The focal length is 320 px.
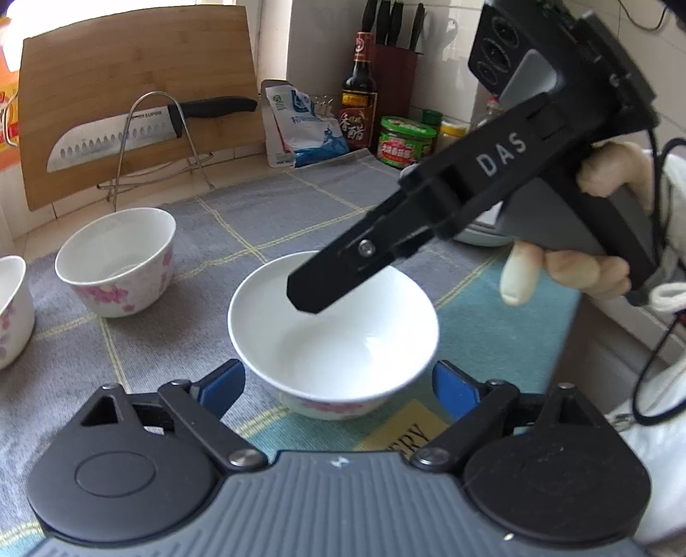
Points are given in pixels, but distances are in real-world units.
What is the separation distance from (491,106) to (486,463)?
22.83 inches

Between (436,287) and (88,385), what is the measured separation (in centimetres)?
30.3

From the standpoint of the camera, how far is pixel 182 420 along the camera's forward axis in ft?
0.234

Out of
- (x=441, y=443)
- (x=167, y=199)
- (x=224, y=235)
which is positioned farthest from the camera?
(x=167, y=199)

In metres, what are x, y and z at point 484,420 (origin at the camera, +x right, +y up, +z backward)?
(0.036, -0.035, -0.073)

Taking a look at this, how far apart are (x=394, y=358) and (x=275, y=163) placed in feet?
1.432

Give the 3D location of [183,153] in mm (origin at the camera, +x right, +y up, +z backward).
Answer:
(-218, 181, -351)

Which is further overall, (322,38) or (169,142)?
(322,38)

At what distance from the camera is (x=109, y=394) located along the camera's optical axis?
0.246 feet

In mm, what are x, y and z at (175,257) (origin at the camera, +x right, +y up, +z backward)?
(-164, 30, -268)

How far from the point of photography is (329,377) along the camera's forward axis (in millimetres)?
164

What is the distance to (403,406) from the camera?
0.186m

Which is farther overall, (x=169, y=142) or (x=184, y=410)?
(x=169, y=142)

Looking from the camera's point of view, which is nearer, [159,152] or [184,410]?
[184,410]

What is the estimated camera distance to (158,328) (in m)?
0.203

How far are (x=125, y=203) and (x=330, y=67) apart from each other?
0.466 metres

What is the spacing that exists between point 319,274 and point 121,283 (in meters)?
0.158

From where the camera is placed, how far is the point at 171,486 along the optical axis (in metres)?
0.045

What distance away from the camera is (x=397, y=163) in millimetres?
527

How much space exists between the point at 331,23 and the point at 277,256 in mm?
528

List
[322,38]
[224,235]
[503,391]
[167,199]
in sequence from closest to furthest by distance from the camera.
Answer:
[503,391]
[224,235]
[167,199]
[322,38]

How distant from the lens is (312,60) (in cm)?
49.4

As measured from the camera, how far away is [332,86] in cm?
55.5
